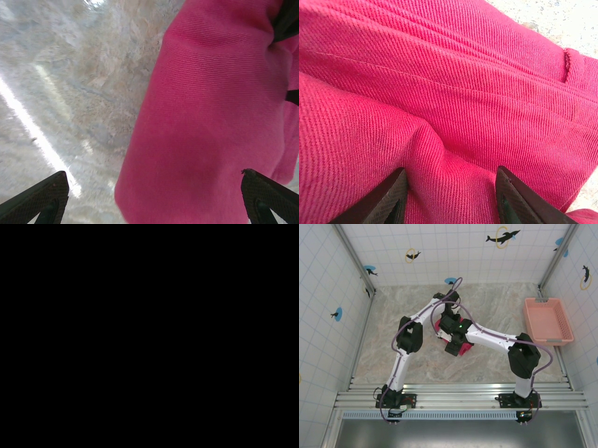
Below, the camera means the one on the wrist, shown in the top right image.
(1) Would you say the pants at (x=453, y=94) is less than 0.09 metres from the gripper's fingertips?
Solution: yes
